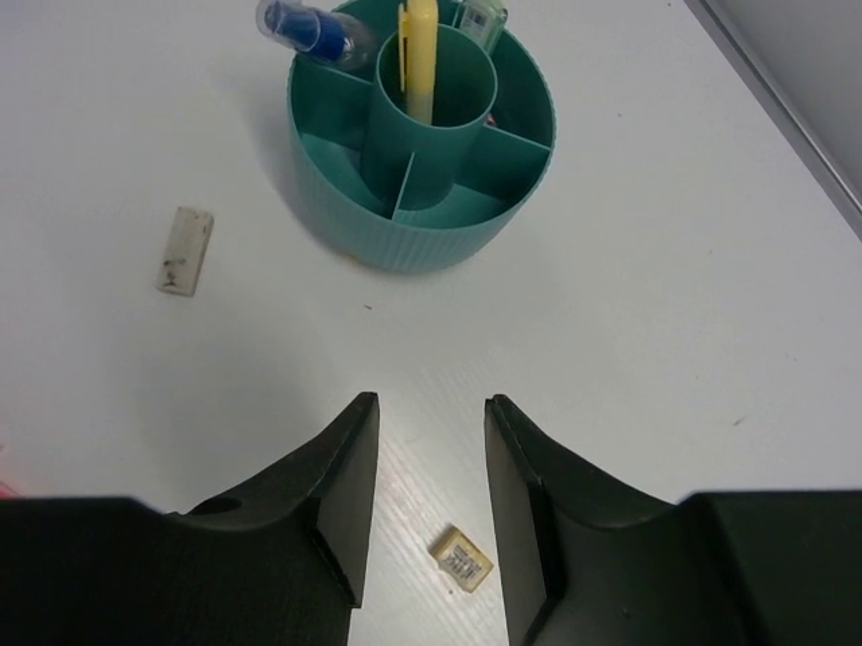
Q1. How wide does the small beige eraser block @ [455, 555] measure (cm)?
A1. Approx. 2.2cm

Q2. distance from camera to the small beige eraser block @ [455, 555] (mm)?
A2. Approx. 322mm

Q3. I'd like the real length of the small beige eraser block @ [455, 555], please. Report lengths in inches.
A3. Approx. 1.4in

